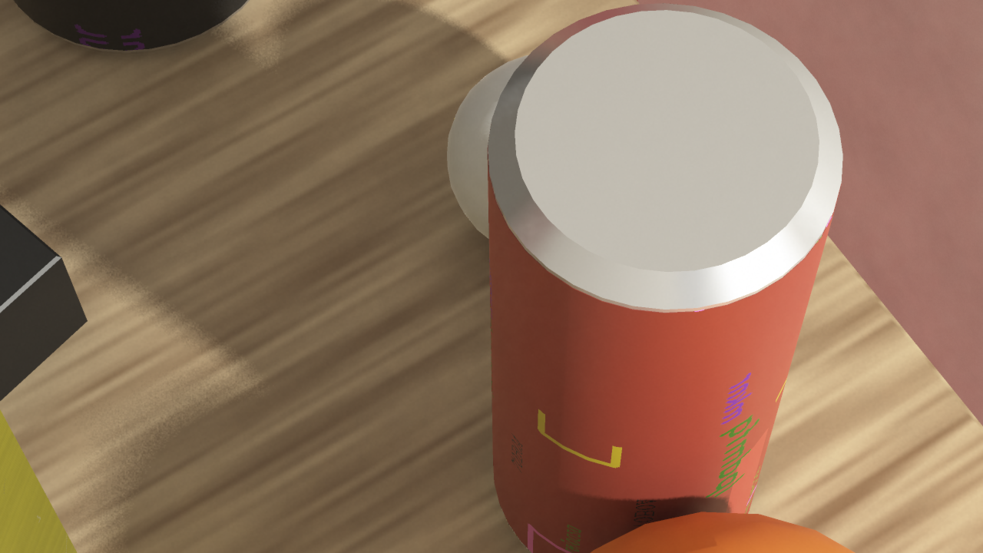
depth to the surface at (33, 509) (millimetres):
389
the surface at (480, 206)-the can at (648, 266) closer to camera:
can at (648, 266)
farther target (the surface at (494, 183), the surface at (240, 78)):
surface at (240, 78)
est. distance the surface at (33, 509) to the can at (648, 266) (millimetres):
145
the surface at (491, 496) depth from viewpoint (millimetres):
429
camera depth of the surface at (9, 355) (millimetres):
429
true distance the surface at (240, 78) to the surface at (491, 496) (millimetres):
115
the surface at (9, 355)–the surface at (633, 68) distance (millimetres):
171
